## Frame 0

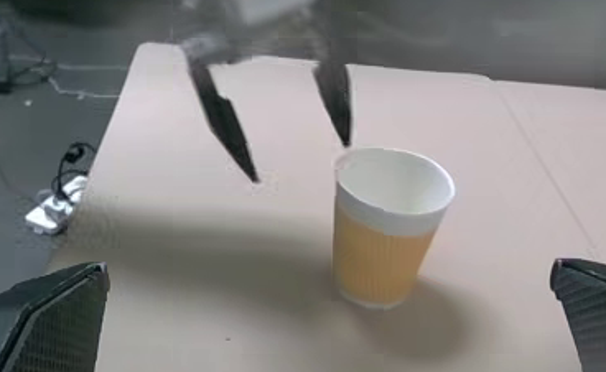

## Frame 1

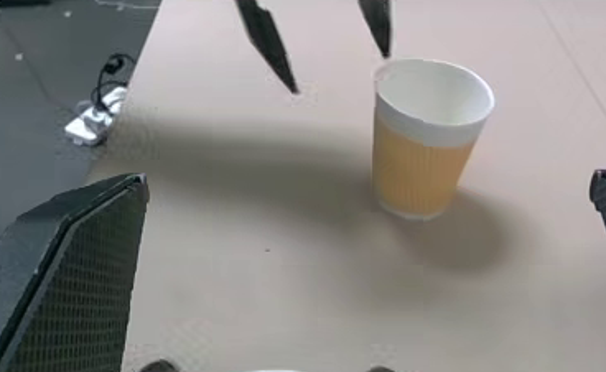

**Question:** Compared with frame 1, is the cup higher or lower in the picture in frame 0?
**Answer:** lower

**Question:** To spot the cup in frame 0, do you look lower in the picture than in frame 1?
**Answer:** yes

